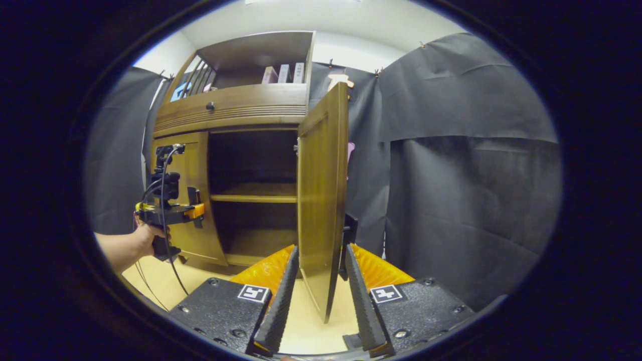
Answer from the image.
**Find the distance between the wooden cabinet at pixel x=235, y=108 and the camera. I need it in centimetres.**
36.0

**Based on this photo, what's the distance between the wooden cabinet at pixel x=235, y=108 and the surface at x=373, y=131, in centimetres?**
96.2

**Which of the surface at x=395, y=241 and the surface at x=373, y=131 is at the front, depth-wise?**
surface at x=395, y=241

